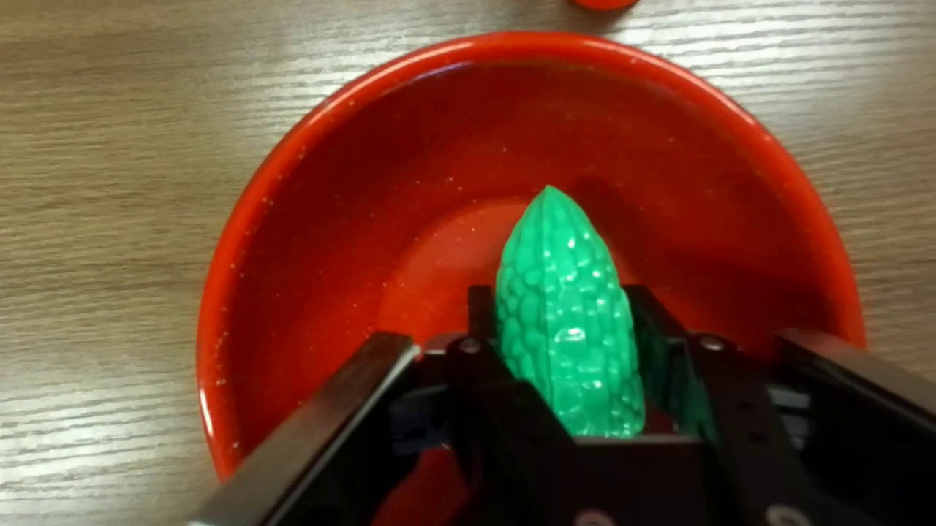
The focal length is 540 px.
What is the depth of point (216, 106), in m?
0.19
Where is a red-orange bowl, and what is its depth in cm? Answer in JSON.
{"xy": [398, 181], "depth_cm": 17.0}
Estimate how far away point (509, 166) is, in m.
0.17
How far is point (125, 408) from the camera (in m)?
0.19
